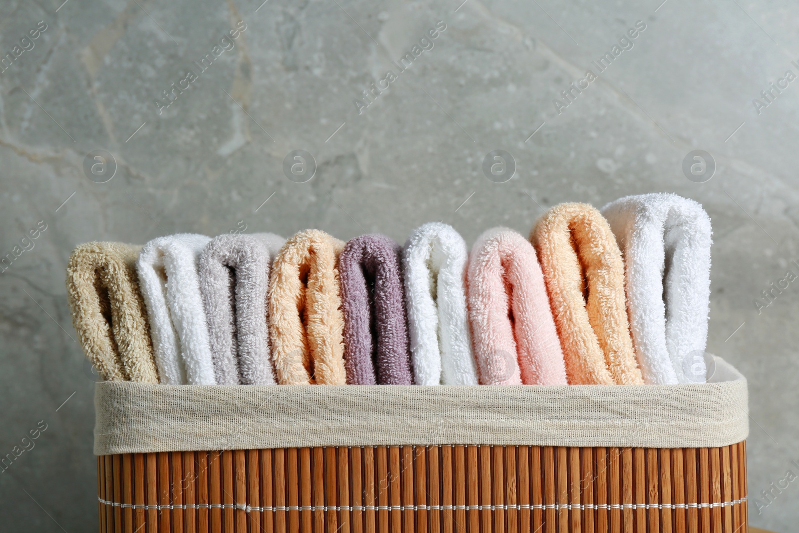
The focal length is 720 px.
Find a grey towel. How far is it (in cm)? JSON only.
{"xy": [238, 305], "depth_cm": 39.1}
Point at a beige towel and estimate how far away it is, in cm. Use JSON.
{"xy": [307, 311], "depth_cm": 39.5}
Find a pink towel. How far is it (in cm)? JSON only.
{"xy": [511, 314], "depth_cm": 40.3}
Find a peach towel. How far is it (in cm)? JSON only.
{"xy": [587, 294], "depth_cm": 40.9}
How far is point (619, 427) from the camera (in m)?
0.360
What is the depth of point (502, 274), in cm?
39.7
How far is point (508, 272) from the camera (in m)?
0.395
